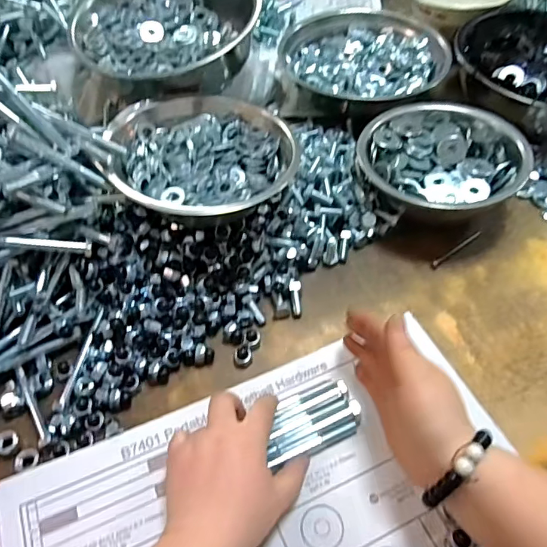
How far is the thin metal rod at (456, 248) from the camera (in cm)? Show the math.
Edge pixels: (431, 267), (481, 231)
Actual span ≈ 6.7 cm
Span in pixels = √((481 − 431)² + (267 − 231)²) = 62 px
Focal length ≈ 470 px
Distance = focal length × actual span ÷ span in pixels = 470 × 6.7 ÷ 62 = 50.8 cm
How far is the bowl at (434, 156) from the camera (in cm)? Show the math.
Edge pixels: (356, 160), (533, 160)
Actual span ≈ 19.8 cm
Span in pixels = 533 − 356 = 177 px
Distance = focal length × actual span ÷ span in pixels = 470 × 19.8 ÷ 177 = 52.6 cm
